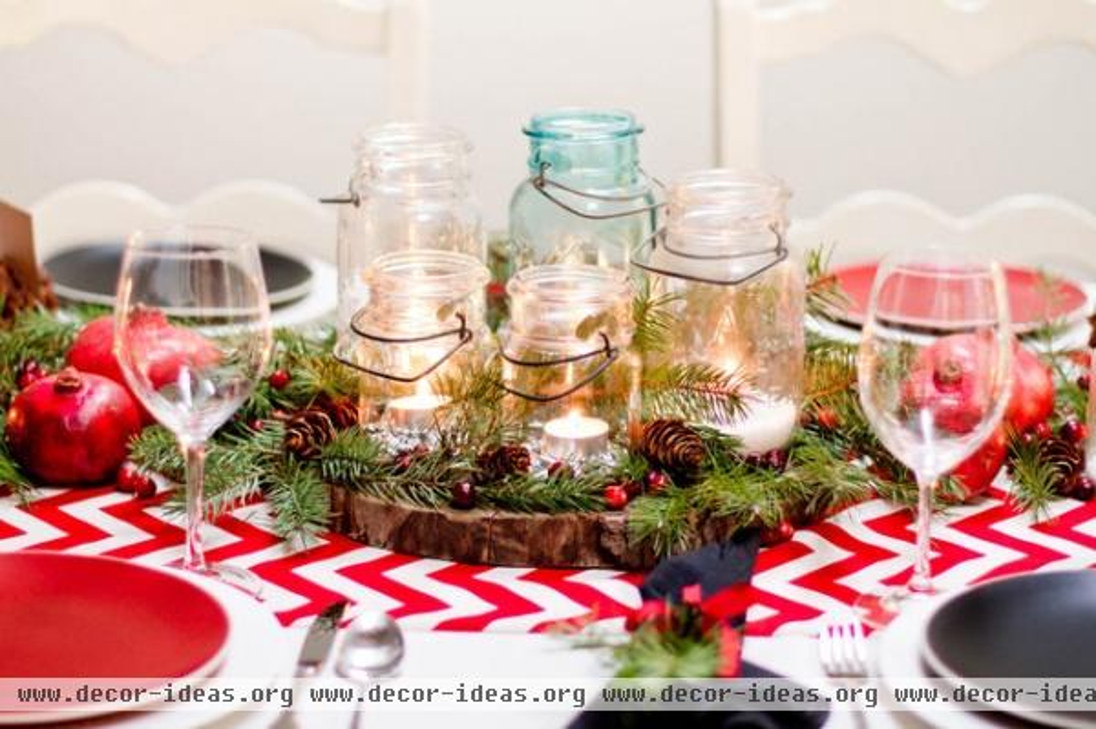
Query: The blue glass mason jar near column 581, row 190 and the black plate near column 106, row 260: distance? No need to be exact.
Result: about 0.6 m
Query: Is the spot at column 806, row 611 nearer to the point the photo was taken from than the black plate near column 106, row 260? Reply YES or NO.
Result: YES
Query: Give me the direct distance from the wooden log slice near column 495, row 534 to the clear glass mason jar near column 735, row 295. No need to be exact.
Result: about 0.3 m
Query: Depth to the spot at column 103, row 417, please. No need to be exact.
Result: about 1.9 m
Query: Compute the depth of the wine glass near column 934, row 379 in camera coordinates. No need to be exact.
Result: about 1.6 m
